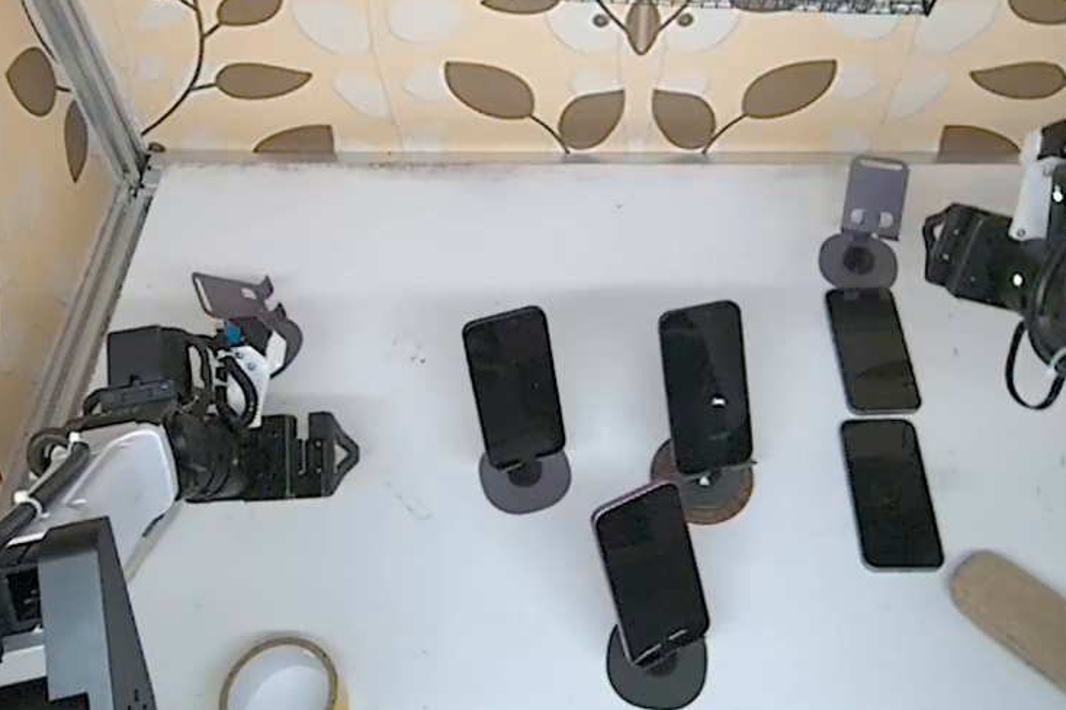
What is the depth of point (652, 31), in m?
1.129
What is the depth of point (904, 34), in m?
1.129
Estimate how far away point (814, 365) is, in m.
1.053
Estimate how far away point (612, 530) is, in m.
0.759
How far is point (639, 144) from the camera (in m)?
1.253
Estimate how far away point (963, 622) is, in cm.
88.7
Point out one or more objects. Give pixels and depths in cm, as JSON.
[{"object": "black smartphone", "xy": [875, 355], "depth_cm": 105.8}, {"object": "wooden base phone stand", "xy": [715, 497], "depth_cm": 96.4}, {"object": "black smartphone", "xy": [649, 565], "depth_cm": 78.4}, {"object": "black smartphone", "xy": [514, 352], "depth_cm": 87.5}, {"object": "black smartphone", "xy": [699, 343], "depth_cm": 88.0}]
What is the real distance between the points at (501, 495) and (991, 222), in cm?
47.6
